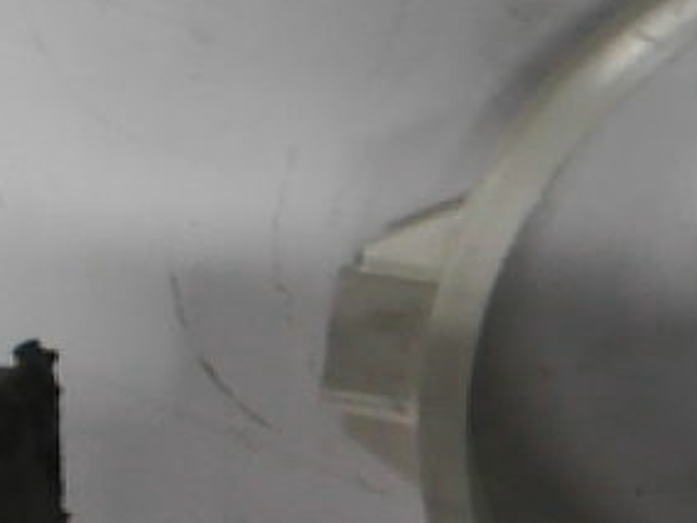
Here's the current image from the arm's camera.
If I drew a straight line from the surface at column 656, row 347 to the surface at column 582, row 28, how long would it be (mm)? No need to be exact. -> 42 mm
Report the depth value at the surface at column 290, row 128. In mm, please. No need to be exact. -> 155 mm
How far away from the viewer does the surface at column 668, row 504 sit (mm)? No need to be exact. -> 159 mm
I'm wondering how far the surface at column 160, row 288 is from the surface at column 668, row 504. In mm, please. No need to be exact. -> 73 mm
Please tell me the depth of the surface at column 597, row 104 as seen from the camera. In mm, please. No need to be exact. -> 145 mm
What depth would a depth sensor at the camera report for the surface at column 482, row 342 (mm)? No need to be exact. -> 158 mm
